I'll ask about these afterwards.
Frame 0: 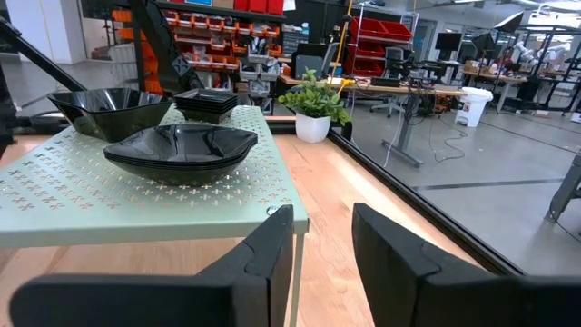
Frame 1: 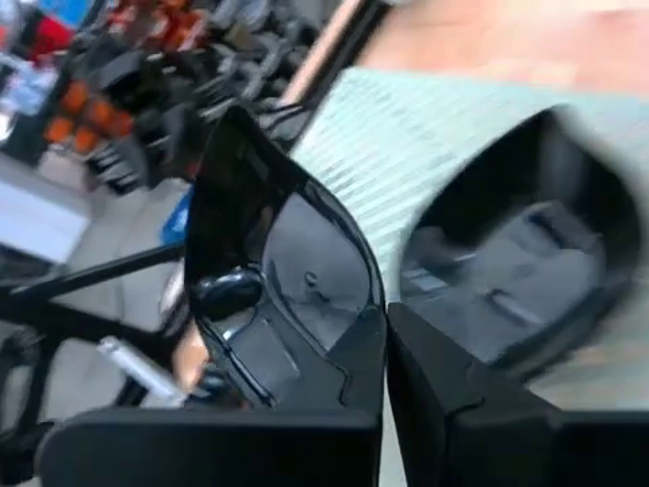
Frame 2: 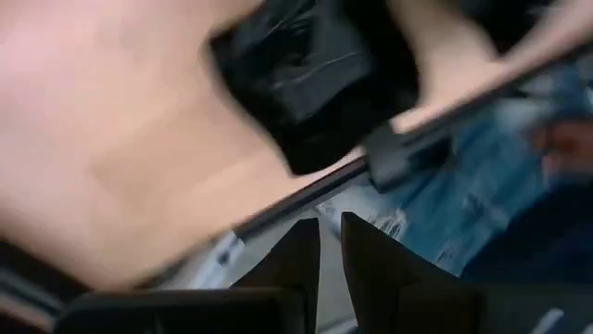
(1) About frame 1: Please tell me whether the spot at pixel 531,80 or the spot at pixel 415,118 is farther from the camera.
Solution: The spot at pixel 531,80.
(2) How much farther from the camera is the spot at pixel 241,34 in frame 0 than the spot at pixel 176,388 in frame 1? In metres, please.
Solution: 1.57 metres.
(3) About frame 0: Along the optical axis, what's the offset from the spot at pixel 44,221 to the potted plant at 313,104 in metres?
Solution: ~0.55 metres.
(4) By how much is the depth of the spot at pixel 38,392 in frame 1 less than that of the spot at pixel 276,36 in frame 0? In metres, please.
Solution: 1.56 metres.
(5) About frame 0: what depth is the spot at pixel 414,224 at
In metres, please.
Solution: ~0.45 metres.
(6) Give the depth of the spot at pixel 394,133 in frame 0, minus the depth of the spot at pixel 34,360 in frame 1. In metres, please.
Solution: 3.07 metres.
